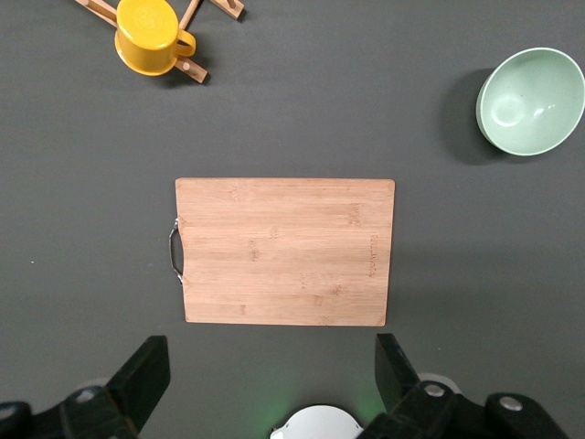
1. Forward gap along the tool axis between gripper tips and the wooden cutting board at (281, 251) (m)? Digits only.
0.393
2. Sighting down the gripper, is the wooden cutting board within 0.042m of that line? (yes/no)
yes
